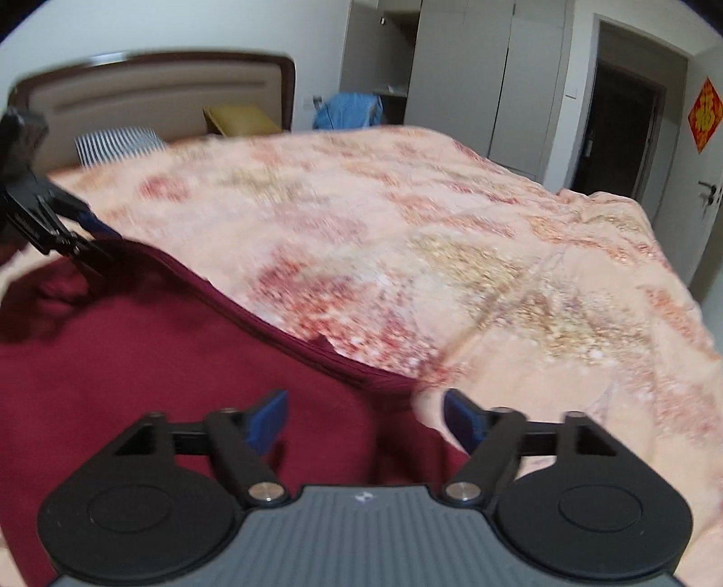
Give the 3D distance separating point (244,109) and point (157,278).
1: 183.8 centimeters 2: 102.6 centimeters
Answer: 1
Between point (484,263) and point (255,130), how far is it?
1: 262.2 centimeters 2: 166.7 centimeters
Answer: 2
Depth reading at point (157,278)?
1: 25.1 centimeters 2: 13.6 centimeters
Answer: 1
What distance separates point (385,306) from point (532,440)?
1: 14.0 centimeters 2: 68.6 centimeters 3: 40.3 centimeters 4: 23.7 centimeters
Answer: 4
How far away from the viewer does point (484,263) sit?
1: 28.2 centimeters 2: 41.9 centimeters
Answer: 2
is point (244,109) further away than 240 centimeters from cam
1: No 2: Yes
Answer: 1
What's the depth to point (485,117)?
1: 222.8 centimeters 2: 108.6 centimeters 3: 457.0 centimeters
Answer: 1
